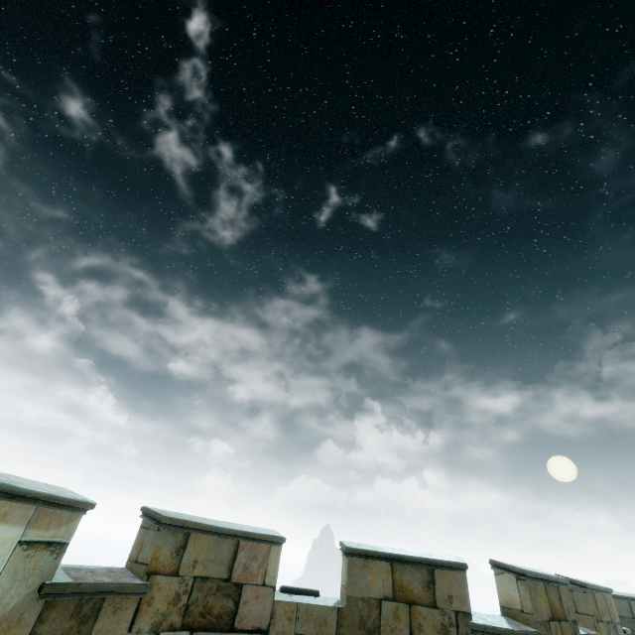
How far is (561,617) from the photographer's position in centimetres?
630

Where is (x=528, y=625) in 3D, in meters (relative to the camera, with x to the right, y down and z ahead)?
(3.72, 5.44, 5.61)

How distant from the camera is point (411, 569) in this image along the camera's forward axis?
19.7ft

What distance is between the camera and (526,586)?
5.87 m

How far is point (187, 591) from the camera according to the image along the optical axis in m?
4.84

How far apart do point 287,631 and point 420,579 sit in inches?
98.8

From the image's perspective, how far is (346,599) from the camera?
5.77 metres

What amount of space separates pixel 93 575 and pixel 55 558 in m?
0.83

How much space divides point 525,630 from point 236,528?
16.9ft

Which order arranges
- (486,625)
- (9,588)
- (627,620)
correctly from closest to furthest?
1. (9,588)
2. (486,625)
3. (627,620)

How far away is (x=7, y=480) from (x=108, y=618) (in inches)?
97.0

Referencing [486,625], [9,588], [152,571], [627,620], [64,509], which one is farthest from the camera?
[627,620]

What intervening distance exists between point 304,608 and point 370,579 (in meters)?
1.30

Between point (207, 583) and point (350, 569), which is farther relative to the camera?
point (350, 569)

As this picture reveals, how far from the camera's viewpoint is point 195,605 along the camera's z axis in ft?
16.0

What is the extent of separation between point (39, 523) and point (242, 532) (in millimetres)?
3172

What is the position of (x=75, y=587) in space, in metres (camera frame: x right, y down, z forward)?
(-2.83, 3.16, 3.71)

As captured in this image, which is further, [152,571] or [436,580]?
[436,580]

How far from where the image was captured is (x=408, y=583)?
589 centimetres

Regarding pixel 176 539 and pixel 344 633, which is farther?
pixel 344 633

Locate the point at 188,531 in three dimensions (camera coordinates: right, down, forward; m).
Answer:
(-2.08, 3.44, 5.11)

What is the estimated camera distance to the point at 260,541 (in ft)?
18.9

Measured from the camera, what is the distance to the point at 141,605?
14.3ft
